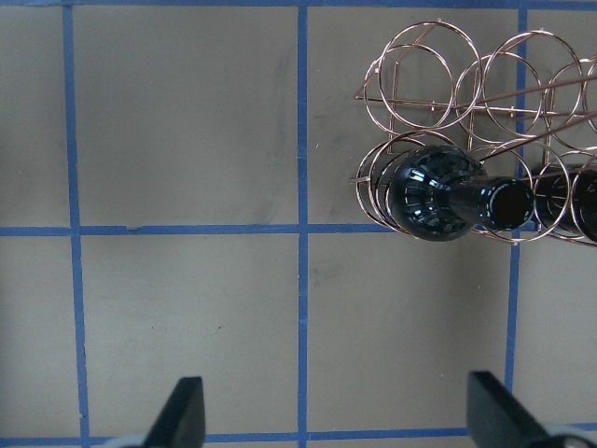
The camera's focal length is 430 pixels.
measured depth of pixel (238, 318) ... 0.48 meters
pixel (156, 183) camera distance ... 0.46 meters
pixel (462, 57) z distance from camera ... 0.46 meters
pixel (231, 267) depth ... 0.47 meters
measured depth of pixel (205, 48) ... 0.45 meters
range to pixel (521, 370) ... 0.50 meters
